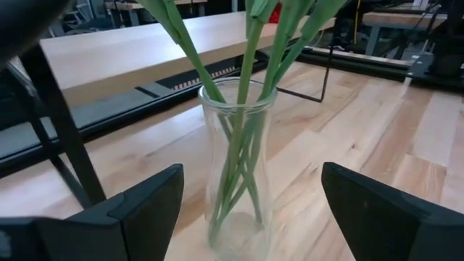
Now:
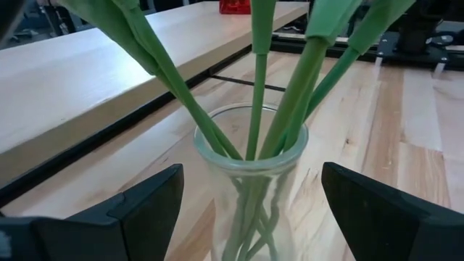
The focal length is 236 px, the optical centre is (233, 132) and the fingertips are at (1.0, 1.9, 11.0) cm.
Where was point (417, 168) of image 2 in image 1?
[415, 177]
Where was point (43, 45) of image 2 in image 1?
[102, 34]
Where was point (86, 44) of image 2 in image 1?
[135, 35]
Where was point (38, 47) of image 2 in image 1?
[98, 35]
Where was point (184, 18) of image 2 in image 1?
[223, 22]
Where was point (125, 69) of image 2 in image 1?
[163, 51]
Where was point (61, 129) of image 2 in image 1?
[104, 84]
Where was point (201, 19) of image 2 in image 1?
[237, 24]
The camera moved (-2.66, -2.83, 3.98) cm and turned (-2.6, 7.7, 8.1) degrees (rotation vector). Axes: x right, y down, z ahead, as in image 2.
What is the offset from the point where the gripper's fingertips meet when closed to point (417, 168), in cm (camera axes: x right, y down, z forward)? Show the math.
Match in image 1: (415, 177)
Lens distortion: small
Corrected for the turn = (415, 177) rotated by (2.6, -7.7, -8.1) degrees = (372, 141)
Parallax in x = 372 - 417 = -45 px
Pixels from centre = 372 - 233 = 139 px
Depth = (focal length × move right - pixels from centre × move ahead) / parallax = (236 × (-2.66) - 139 × 3.98) / (-45) = (-627.76 - 553.22) / (-45) = -1180.98 / (-45) = 26.2 cm
Right of the camera ≈ 20.7 cm
Down from the camera ≈ 4.1 cm
Offset = (right, down, depth) - fingertips = (20.7, 4.1, 26.2) - (1.0, 1.9, 11.0) = (19.7, 2.2, 15.2) cm
Between the fingers? no
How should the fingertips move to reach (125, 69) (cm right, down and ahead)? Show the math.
Match in image 1: (163, 51)
Lens distortion: small
Corrected for the turn = (163, 51) rotated by (2.6, -7.7, -8.1) degrees = (113, 48)
Parallax in y = 48 - 69 = -21 px
Pixels from centre = 48 - 132 = -84 px
Depth = (focal length × move down - pixels from centre × move ahead) / parallax = (236 × (-2.83) - (-84) × 3.98) / (-21) = (-667.88 - (-334.32)) / (-21) = -333.56 / (-21) = 15.9 cm
Right of the camera = (x - centre x) × depth / focal length = (125 - 233) × 15.9 / 236 = -7.3 cm
Down from the camera = (y - centre y) × depth / focal length = (69 - 132) × 15.9 / 236 = -4.2 cm
Offset = (right, down, depth) - fingertips = (-7.3, -4.2, 15.9) - (1.0, 1.9, 11.0) = (-8.3, -6.1, 4.9) cm
Between the fingers? no
